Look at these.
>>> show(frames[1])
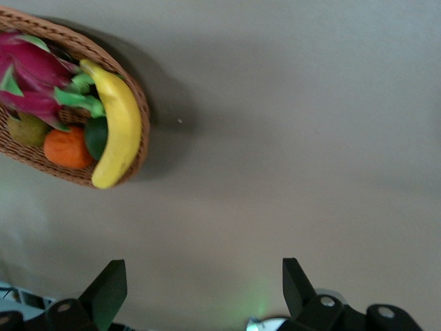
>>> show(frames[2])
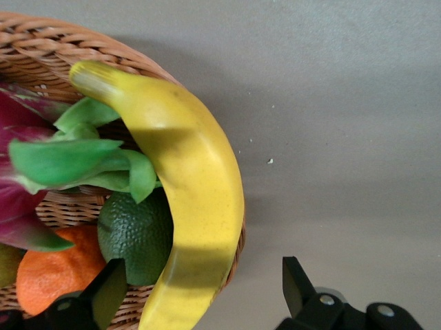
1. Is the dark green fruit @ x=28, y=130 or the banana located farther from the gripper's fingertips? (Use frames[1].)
dark green fruit
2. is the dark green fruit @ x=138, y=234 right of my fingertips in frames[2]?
no
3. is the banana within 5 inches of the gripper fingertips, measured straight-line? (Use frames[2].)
yes
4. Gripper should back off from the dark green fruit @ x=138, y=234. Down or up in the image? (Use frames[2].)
down
